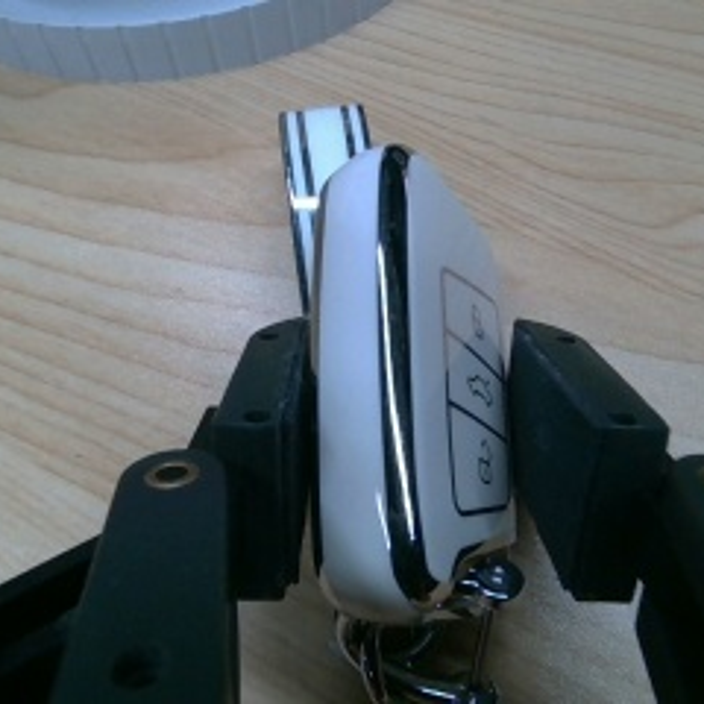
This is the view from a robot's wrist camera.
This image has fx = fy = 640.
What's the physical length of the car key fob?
6.2 cm

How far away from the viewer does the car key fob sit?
7.2 cm

